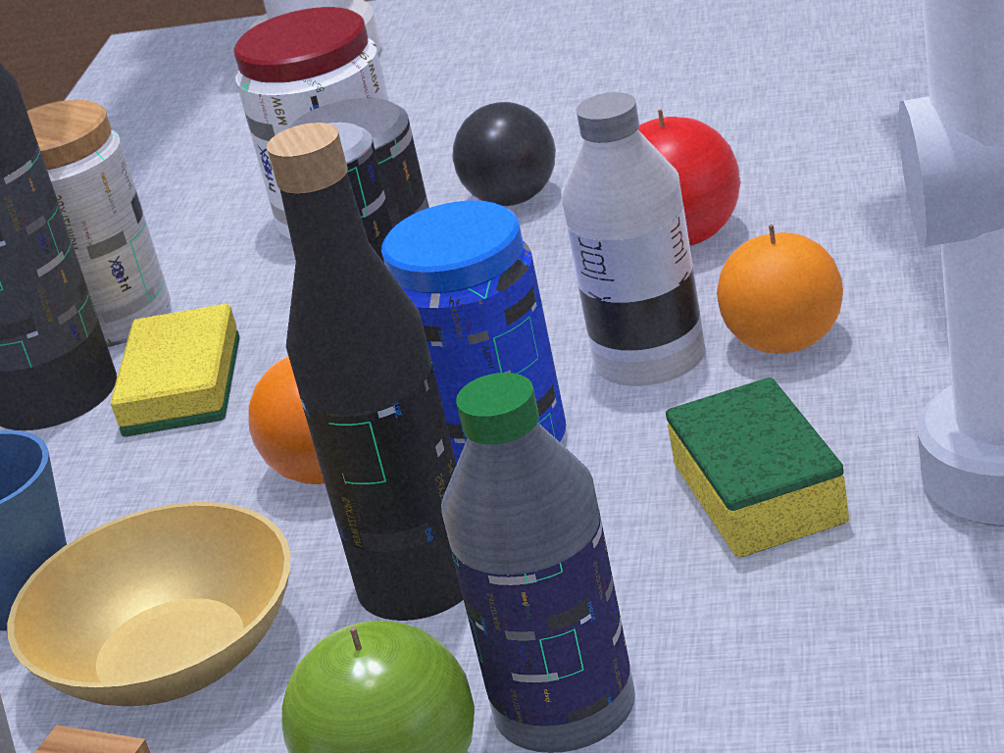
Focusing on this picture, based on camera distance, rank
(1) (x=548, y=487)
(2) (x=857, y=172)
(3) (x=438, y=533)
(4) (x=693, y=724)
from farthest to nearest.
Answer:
(2) (x=857, y=172) → (3) (x=438, y=533) → (4) (x=693, y=724) → (1) (x=548, y=487)

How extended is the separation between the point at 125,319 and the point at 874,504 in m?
0.478

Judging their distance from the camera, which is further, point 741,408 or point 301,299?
point 741,408

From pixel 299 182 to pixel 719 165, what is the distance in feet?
1.224

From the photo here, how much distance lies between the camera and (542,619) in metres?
0.775

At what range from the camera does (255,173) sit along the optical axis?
1.350m

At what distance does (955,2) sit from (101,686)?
0.450 meters

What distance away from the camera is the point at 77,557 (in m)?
0.939

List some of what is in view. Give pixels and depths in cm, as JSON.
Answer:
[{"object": "sponge", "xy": [176, 371], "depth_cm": 108.9}]

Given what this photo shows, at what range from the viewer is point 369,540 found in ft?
2.897

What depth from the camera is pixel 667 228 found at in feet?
3.257

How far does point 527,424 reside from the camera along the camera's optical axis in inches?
29.57

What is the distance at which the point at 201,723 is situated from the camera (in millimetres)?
870

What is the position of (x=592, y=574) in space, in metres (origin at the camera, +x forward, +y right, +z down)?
(0.779, 0.036, 0.078)

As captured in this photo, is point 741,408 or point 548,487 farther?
point 741,408

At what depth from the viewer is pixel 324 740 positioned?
76.4 centimetres

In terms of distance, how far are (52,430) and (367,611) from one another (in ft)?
0.923

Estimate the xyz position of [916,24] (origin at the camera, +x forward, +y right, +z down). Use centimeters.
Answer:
(135.4, 28.4, -24.2)
